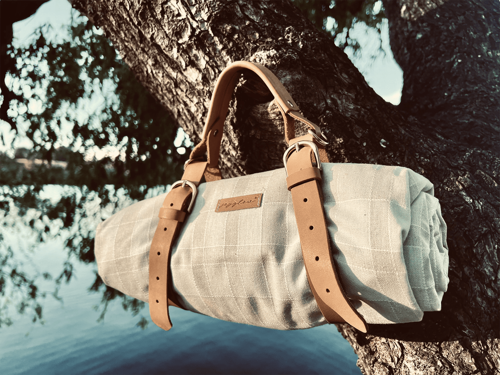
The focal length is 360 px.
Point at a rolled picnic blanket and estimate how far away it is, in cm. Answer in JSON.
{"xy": [272, 255], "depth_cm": 37.5}
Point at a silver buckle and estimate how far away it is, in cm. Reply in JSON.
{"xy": [297, 149], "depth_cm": 39.9}
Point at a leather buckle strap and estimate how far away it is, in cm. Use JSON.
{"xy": [318, 240], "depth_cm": 35.2}
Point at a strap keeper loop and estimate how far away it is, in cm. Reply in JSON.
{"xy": [303, 177], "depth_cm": 37.3}
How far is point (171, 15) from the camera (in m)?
0.492
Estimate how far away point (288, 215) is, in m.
0.384
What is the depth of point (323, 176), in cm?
38.3
